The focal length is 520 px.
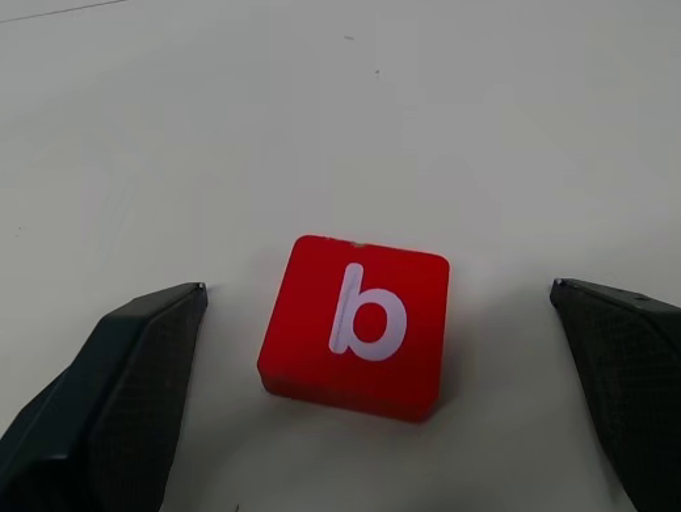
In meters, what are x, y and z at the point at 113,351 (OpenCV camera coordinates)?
(-0.030, 0.012, 0.067)

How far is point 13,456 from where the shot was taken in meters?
0.056

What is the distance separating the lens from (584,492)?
0.087 metres

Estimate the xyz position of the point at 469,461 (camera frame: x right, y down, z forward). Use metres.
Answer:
(0.022, 0.036, 0.091)

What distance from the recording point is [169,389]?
0.078 meters

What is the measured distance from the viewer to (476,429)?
94 mm

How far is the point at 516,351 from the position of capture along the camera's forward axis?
0.101 meters

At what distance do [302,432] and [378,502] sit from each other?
0.057ft

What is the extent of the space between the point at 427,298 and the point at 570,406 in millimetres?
33

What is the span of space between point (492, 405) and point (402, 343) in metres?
0.023

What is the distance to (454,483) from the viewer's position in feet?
0.291

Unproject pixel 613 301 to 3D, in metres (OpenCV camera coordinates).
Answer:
(0.043, 0.007, 0.082)

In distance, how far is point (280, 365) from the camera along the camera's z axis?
8.6 centimetres

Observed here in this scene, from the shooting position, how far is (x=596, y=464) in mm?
90

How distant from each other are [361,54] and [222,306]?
8.4 centimetres

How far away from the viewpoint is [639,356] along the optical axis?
75mm

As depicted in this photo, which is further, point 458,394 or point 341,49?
point 341,49

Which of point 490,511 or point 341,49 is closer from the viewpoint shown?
point 490,511

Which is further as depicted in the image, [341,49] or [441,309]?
[341,49]

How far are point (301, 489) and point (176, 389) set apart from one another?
2.8 centimetres
